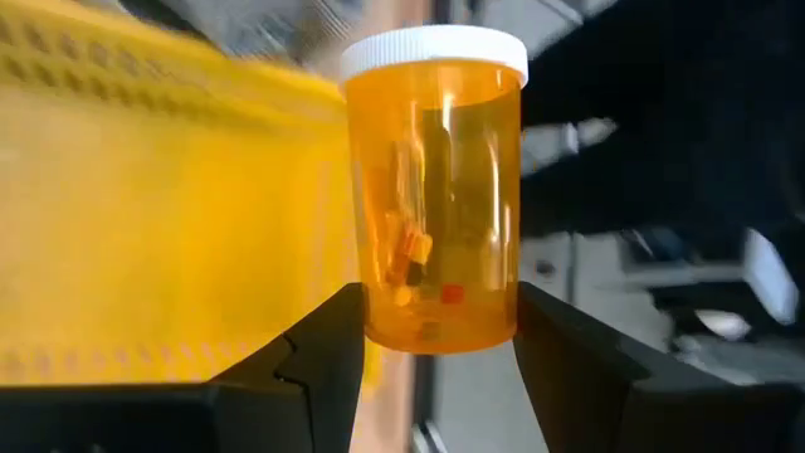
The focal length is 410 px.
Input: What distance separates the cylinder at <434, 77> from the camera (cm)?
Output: 8.1
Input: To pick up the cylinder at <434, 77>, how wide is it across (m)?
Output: 0.038
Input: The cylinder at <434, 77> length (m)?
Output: 0.068
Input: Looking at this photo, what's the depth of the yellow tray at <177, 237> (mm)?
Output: 162
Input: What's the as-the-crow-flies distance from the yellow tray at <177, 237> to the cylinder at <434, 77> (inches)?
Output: 5.1
